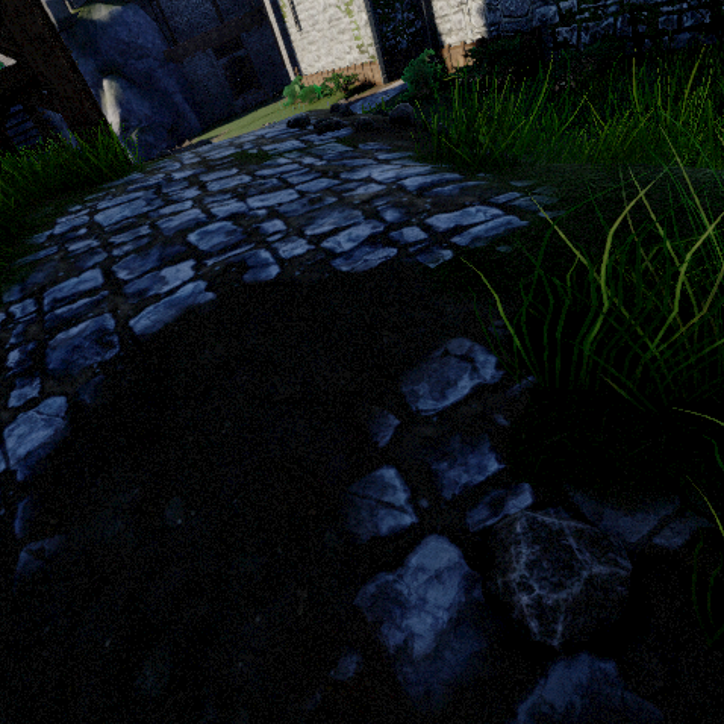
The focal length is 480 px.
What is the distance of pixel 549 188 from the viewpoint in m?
2.68

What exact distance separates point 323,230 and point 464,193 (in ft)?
2.63

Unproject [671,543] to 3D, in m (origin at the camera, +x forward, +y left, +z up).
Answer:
(1.14, -0.69, -0.41)

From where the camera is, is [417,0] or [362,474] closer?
[362,474]

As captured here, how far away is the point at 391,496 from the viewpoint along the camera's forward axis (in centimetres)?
140

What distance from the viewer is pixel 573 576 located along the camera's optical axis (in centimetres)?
101

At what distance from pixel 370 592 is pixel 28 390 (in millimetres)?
1853

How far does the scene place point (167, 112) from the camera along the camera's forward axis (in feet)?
123

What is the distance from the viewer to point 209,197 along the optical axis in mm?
3438

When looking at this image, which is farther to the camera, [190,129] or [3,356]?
[190,129]

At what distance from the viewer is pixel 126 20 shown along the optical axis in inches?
1441

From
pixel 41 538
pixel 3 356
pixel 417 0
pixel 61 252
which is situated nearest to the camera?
pixel 41 538

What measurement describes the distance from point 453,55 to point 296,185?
2100 cm

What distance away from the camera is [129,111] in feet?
118

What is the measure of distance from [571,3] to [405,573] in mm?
19129

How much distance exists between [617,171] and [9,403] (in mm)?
3337

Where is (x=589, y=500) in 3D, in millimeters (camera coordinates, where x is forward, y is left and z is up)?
(1254, -564, -351)

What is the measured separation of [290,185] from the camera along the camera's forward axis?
3456 mm

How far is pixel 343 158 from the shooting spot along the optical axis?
3.96 metres

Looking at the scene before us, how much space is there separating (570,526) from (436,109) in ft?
61.9

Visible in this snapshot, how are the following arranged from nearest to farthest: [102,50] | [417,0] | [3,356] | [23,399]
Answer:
[23,399], [3,356], [417,0], [102,50]

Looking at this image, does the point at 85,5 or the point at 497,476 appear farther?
the point at 85,5

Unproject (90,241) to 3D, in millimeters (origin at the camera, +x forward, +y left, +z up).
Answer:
(3093, 1804, 790)
